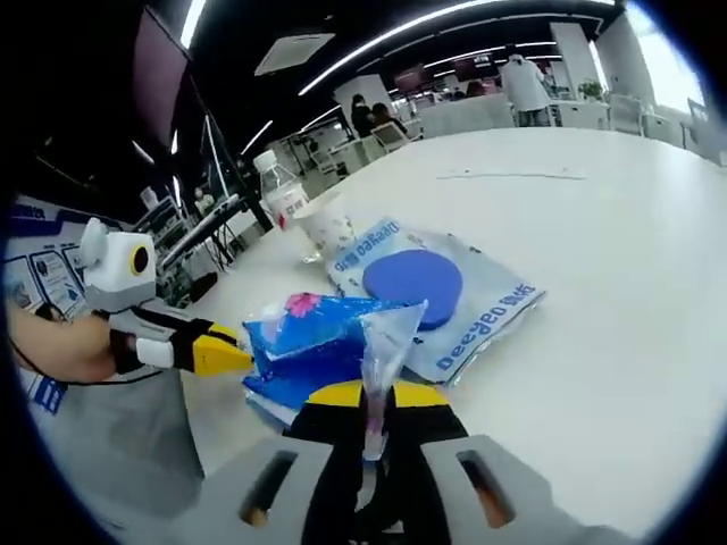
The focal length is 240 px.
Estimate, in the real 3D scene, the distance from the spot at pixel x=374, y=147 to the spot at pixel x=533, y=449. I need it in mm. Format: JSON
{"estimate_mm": 3756}
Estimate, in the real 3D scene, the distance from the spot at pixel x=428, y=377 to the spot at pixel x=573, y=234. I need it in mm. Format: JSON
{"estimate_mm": 208}
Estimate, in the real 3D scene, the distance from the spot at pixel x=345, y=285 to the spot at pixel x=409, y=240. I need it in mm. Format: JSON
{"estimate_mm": 87}
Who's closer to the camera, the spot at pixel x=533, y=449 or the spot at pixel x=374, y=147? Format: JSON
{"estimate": "spot at pixel x=533, y=449"}
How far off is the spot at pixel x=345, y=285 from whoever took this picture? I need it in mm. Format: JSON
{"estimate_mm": 247}
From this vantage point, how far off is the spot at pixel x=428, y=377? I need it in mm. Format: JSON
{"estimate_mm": 127}
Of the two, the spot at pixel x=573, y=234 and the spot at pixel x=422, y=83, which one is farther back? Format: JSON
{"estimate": "spot at pixel x=422, y=83"}
